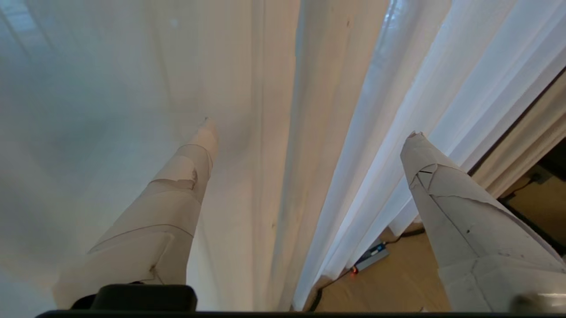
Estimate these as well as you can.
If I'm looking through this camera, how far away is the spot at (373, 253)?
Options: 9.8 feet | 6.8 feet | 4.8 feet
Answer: 4.8 feet
